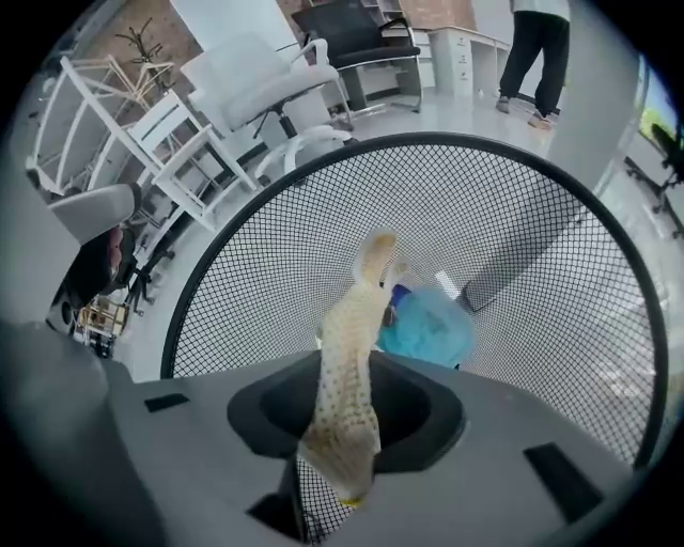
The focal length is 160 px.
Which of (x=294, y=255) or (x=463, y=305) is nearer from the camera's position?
(x=463, y=305)

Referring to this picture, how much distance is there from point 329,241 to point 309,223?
0.120 metres

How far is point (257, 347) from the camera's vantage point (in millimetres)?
362

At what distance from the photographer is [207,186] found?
1.286 metres

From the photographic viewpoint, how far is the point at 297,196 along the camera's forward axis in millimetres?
602

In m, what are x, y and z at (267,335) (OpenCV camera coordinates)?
(-0.185, 0.150, 0.366)

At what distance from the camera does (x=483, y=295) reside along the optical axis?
20.9cm

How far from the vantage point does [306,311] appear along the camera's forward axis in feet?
1.189

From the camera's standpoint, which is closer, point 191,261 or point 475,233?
point 475,233

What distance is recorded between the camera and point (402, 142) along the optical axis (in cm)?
7.5

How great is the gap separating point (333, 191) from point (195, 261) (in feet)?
2.811

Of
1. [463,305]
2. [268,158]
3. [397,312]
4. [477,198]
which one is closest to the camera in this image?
[397,312]

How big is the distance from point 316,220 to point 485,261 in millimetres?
456

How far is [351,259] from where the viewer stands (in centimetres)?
38.2

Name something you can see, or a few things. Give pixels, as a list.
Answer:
- blue wad [428,326]
- spotted yellow banana peel [346,364]

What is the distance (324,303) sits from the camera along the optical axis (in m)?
0.355

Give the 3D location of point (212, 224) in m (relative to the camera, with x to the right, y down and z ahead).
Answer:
(-0.778, -0.301, 0.794)
